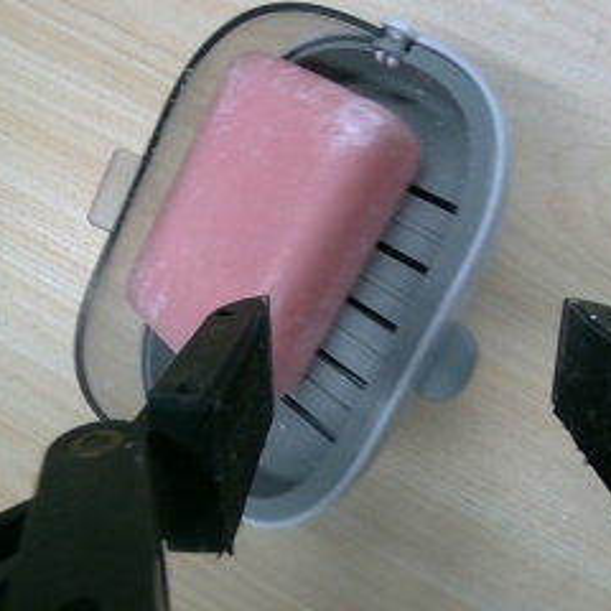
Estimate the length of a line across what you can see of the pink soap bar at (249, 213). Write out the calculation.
Real span ≈ 6.0 cm
Endpoints: (177, 179), (361, 267)
Apparent span = √((361 − 177)² + (267 − 179)²) = 204 px
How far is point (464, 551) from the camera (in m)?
0.19
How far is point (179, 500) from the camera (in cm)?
7.3
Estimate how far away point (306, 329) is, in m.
0.15
